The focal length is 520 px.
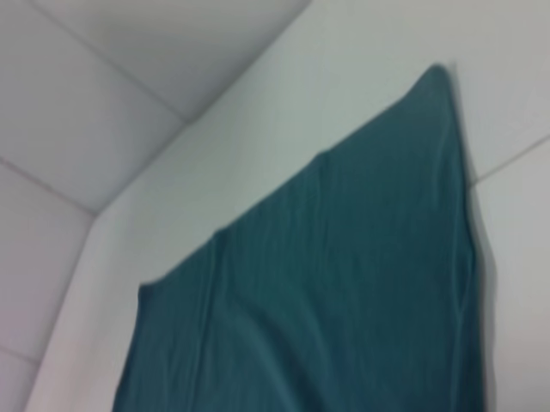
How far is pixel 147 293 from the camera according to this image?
2.568 ft

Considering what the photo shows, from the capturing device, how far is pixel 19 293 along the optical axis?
107.1 cm

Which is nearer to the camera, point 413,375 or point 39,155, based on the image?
point 413,375

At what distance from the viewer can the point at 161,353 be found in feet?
2.14

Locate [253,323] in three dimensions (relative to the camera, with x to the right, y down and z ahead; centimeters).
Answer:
(-2.6, 11.6, 52.5)

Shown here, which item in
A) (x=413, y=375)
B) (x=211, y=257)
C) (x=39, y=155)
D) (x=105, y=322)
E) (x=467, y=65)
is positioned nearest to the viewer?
(x=413, y=375)

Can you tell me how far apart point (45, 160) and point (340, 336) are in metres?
0.95

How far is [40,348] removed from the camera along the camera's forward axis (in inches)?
41.62

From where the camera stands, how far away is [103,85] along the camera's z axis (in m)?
1.02

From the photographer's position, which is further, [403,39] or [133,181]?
[133,181]

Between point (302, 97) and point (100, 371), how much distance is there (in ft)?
1.63

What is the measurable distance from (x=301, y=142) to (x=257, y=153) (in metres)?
0.11

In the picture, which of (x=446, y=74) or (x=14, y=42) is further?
(x=14, y=42)

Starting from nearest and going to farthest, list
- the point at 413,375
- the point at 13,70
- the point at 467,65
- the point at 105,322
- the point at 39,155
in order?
1. the point at 413,375
2. the point at 467,65
3. the point at 105,322
4. the point at 13,70
5. the point at 39,155

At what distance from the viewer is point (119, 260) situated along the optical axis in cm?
97.6

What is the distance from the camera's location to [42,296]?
1.10 meters

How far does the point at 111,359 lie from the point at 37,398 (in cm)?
28.5

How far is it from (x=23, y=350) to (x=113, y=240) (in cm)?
27.0

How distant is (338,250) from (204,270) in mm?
249

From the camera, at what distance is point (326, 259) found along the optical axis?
1.582 ft

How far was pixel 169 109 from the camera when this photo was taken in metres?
1.05

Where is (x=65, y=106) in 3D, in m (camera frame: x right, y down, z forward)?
(-0.430, -0.205, 1.054)

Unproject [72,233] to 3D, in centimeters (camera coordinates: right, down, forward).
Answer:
(-48.2, 6.0, 121.8)
